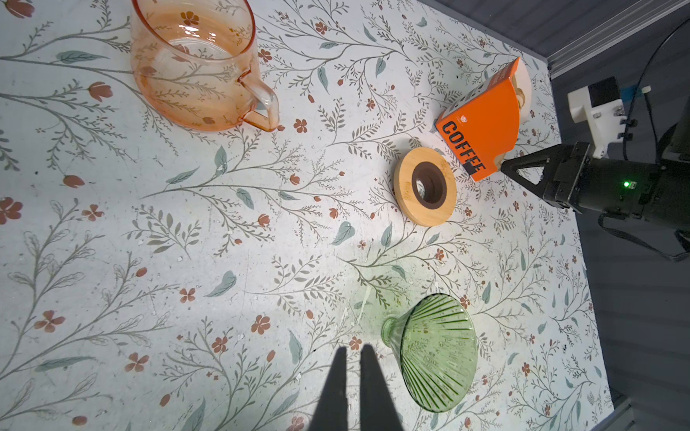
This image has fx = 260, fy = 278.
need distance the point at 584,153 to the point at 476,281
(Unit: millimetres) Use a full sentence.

The real-world distance between the point at 584,153 and the point at 476,281 is approximately 201 mm.

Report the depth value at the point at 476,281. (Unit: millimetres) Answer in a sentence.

The camera's distance to the point at 476,281 comes out to 386 mm.

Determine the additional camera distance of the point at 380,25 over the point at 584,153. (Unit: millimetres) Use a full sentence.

From the camera, the point at 380,25 is more distant than the point at 584,153 by 99 mm.

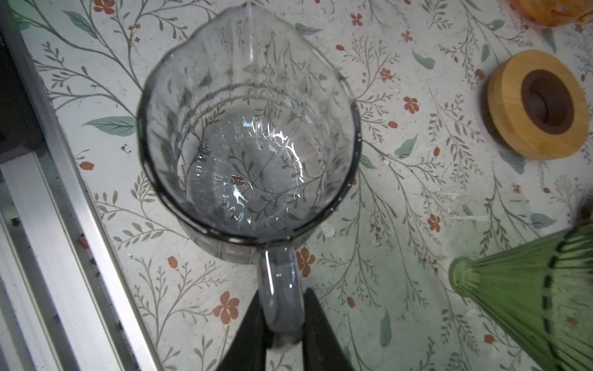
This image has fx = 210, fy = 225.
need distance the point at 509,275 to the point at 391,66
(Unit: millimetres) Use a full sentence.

The real-world distance between the point at 509,275 and the point at 391,66 is approximately 178 mm.

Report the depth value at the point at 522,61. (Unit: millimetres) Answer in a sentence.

The camera's distance to the point at 522,61 comes out to 196 mm.

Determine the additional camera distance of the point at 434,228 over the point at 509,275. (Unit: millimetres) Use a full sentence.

From the camera, the point at 434,228 is more distant than the point at 509,275 by 61 mm.

